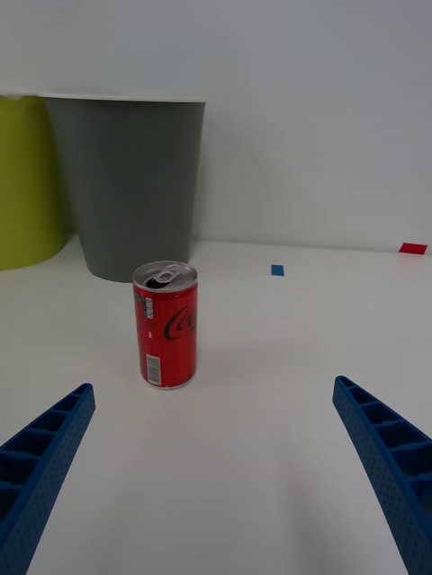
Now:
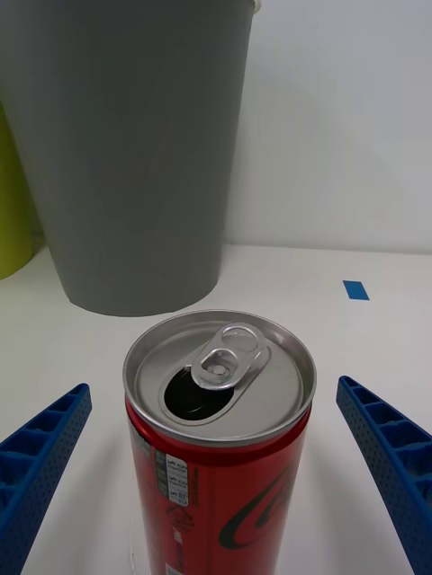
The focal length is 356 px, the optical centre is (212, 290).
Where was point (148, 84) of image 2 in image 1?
[143, 151]
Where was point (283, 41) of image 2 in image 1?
[231, 107]
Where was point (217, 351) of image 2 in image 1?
[165, 273]
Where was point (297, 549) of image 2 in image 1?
[206, 373]
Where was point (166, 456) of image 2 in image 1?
[146, 298]
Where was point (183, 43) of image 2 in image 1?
[161, 130]
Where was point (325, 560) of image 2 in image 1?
[218, 376]
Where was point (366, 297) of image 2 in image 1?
[282, 274]
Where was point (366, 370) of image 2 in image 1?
[266, 311]
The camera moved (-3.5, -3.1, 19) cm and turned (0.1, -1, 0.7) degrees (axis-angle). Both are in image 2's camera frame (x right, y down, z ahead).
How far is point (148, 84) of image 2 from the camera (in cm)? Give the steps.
Same point in image 1: (143, 151)
Lens distortion: small
Corrected for the turn = (143, 151) rotated by (-0.1, 1, -0.7) degrees = (148, 153)
Disparity in y = 153 - 84 = 69 px
Pixels from centre = 153 - 290 = -137 px
Depth = (focal length × move down - pixels from centre × move ahead) / disparity = (356 × (-3.1) - (-137) × 19) / 69 = (-1103.6 - (-2603)) / 69 = 1499.4 / 69 = 21.7 cm
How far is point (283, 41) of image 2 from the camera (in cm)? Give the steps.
Same point in image 1: (231, 107)
Lens distortion: too large to triangulate
Estimated depth ≈ 34.8 cm
